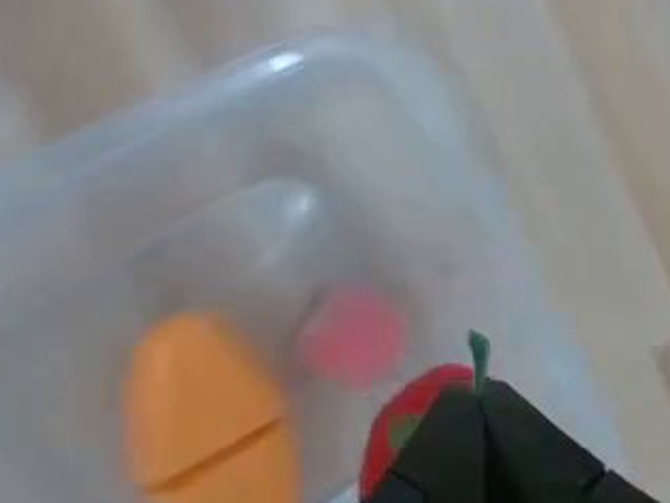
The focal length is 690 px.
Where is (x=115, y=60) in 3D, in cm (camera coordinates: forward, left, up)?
(21.5, 6.4, 5.6)

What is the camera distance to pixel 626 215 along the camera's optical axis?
258 millimetres

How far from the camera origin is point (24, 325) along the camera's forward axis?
208mm

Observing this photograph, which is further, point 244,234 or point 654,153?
point 654,153

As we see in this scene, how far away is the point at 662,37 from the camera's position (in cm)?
26.3

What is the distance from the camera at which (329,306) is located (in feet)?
0.754

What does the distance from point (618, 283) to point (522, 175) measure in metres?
0.058

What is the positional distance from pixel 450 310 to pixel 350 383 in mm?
43

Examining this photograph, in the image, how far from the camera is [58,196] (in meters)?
0.211

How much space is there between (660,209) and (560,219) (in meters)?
0.046

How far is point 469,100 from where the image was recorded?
0.796ft

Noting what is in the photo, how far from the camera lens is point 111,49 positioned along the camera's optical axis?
0.215m

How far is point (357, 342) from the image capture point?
231 millimetres

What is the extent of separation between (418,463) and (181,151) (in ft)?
0.538

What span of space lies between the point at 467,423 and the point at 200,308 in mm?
146

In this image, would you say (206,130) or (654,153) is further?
(654,153)

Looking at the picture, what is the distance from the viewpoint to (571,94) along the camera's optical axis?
253 millimetres

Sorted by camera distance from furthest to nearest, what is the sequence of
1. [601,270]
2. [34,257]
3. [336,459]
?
[601,270] > [336,459] > [34,257]

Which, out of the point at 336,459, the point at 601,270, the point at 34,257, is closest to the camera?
the point at 34,257

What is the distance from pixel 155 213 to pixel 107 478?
0.082 meters

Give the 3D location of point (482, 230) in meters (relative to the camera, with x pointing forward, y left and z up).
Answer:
(0.243, -0.053, 0.007)

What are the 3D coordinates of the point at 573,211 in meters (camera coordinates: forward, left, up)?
(0.252, -0.090, 0.015)

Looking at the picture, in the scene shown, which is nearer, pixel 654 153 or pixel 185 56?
pixel 185 56
